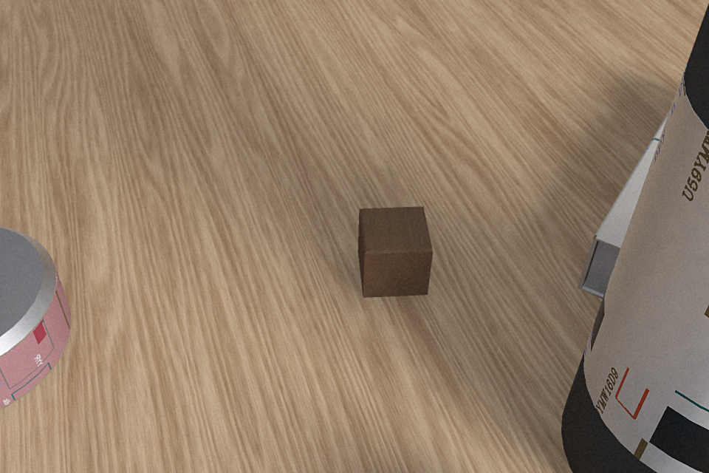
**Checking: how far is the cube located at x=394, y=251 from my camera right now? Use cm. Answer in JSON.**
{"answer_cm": 33.1}

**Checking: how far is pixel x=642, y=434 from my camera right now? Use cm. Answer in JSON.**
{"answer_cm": 24.1}

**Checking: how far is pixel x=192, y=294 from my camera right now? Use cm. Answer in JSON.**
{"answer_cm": 35.0}

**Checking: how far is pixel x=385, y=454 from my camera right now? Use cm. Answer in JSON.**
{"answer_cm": 29.3}

